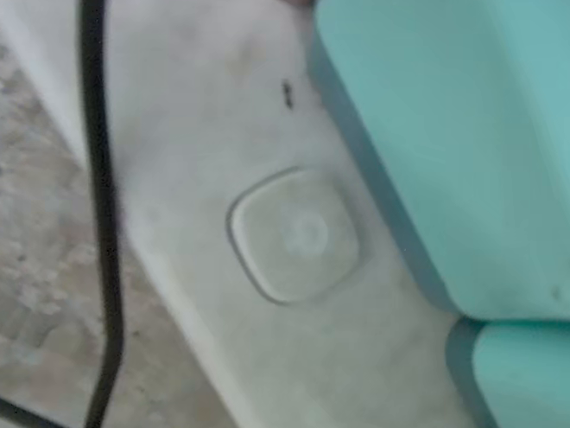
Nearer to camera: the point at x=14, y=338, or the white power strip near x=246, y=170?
Should be the white power strip near x=246, y=170.

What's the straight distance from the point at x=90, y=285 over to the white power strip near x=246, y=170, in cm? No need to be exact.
~4 cm

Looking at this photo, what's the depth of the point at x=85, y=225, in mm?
Close to 108 mm.

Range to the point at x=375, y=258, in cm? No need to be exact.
I'd estimate 8 cm.

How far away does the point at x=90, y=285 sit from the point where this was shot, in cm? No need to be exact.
11 cm from the camera.

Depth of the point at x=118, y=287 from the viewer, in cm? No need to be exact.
Maybe 10 cm.

